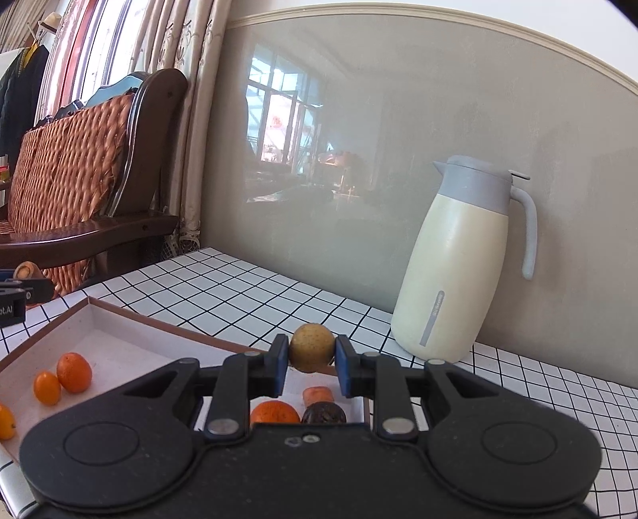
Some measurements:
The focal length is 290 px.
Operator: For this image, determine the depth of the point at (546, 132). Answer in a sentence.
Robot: The z-distance from the camera to the point at (546, 132) is 0.329m.
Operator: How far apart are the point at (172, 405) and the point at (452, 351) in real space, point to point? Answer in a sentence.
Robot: Between the point at (172, 405) and the point at (452, 351), the distance is 0.379m.
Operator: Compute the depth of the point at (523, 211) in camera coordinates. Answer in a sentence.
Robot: In camera coordinates, the point at (523, 211) has a depth of 0.384m.
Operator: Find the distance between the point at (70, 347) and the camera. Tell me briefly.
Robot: Measured from the camera, the point at (70, 347) is 0.249m away.
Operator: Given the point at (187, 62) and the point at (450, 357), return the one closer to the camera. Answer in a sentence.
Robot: Comparing the point at (187, 62) and the point at (450, 357), the smaller distance from the camera belongs to the point at (450, 357).
